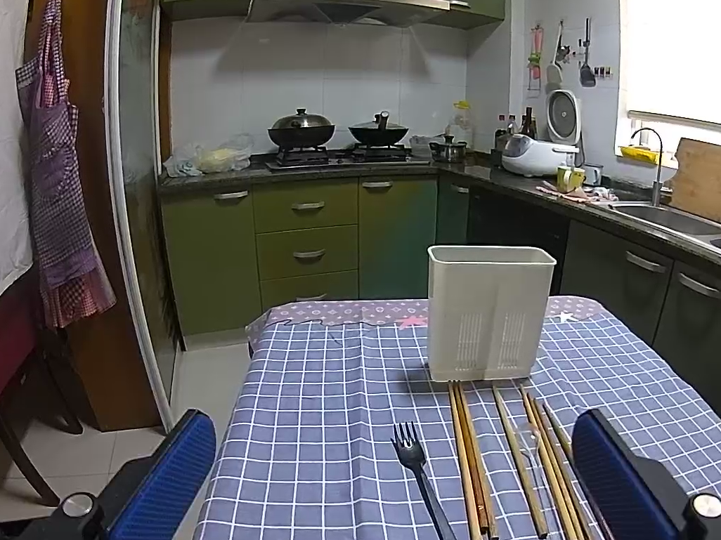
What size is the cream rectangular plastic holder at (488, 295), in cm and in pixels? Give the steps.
Actual span: about 16.4 cm
Edges: (491, 246), (491, 378)
Span in pixels = 378 - 246 = 132 px
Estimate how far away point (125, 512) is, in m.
0.065
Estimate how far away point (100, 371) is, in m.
1.239
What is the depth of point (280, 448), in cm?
41.1
